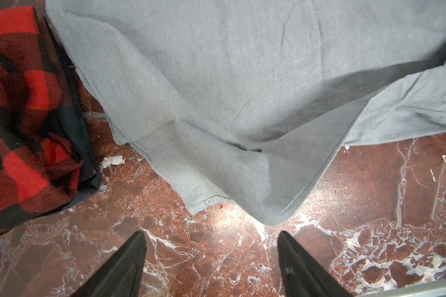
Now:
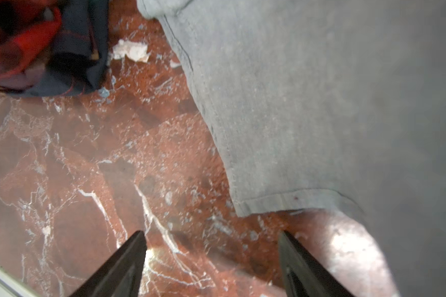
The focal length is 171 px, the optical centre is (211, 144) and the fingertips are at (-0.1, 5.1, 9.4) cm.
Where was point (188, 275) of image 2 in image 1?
[185, 255]
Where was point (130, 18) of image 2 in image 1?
[107, 145]
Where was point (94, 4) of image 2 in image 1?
[87, 145]
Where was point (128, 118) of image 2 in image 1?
[123, 194]
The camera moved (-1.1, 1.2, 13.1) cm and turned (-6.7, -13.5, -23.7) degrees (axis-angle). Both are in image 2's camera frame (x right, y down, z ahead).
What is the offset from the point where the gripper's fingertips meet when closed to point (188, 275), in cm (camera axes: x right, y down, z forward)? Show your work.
In image 1: (185, 255)
Lens distortion: small
Without the rotation = (185, 255) rotated by (6.7, 13.5, 23.7) degrees = (190, 216)
Disparity in y = 216 − 275 = -59 px
Pixels from centre = 216 − 144 = 72 px
Depth = (focal length × move down − pixels from centre × move ahead) ÷ disparity = (171 × 1.2 − 72 × 13.1) ÷ (-59) = (205.2 − 943.2) ÷ (-59) = -738 ÷ (-59) = 12.5 cm
Right of the camera ≈ -1.7 cm
Down from the camera ≈ 9.0 cm
Offset = (right, down, depth) − fingertips = (-1.7, 9.0, 12.5) − (-0.1, 5.1, 9.4) = (-1.6, 3.9, 3.1) cm
Would the fingertips close on that exact spot? no
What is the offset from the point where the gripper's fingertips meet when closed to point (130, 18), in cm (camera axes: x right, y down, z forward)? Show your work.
In image 1: (107, 145)
Lens distortion: small, but non-square pixels can throw off triangulation
Depth by eye ≈ 11.8 cm
Right of the camera ≈ -5.6 cm
Down from the camera ≈ -8.2 cm
Offset = (right, down, depth) − fingertips = (-5.6, -8.2, 11.8) − (-0.1, 5.1, 9.4) = (-5.5, -13.3, 2.4) cm
Would the fingertips close on that exact spot? no
